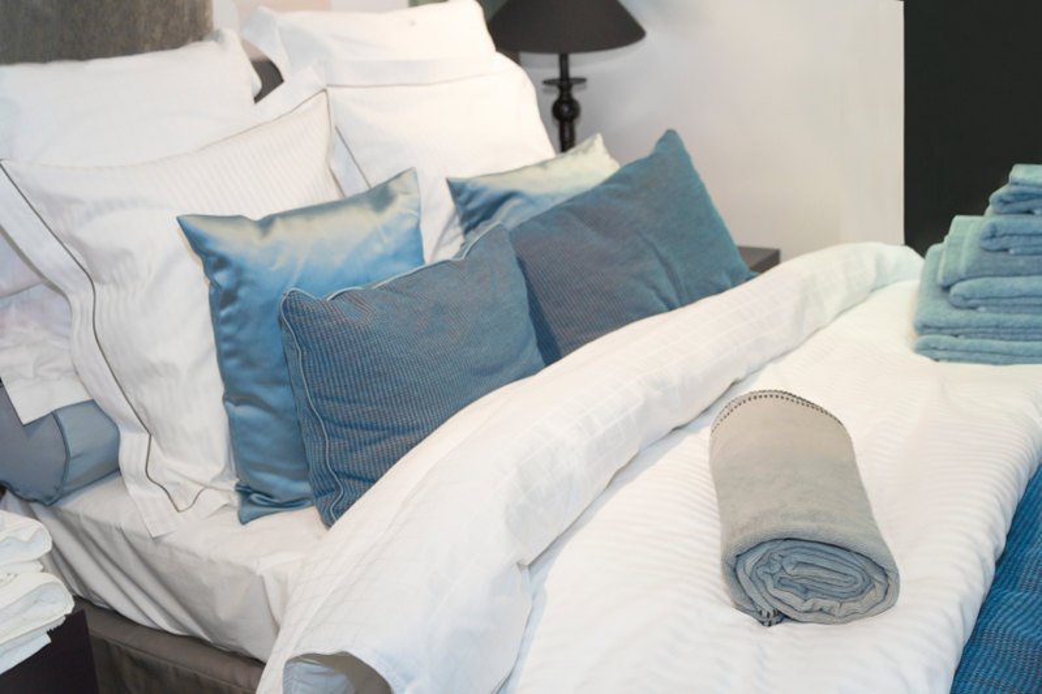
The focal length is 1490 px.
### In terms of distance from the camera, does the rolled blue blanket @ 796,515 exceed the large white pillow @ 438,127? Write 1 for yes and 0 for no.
0

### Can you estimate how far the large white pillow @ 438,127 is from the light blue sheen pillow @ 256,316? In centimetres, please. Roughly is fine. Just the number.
77

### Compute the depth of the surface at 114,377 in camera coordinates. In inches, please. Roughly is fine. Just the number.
89

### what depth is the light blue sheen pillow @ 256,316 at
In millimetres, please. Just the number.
2171

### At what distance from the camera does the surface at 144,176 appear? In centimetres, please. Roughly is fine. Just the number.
226

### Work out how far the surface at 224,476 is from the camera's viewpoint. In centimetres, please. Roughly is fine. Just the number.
228

